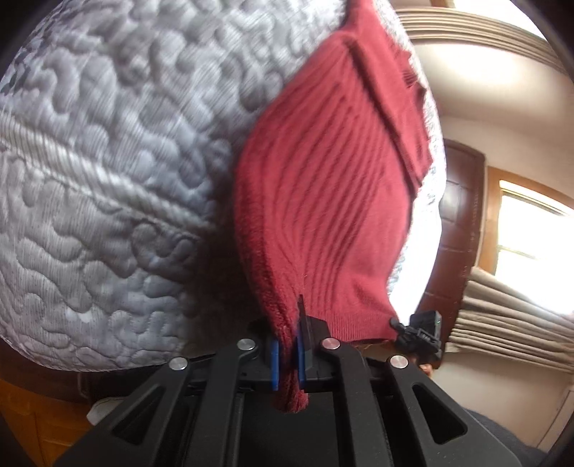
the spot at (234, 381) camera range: 2.4 inches
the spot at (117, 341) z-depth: 4.3 inches
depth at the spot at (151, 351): 5.2 inches
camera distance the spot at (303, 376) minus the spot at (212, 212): -2.6 inches
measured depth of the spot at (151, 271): 4.8 inches
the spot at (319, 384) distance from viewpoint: 2.7 inches
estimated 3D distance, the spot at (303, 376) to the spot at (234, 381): 1.0 inches
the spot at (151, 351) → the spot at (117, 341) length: 1.2 inches
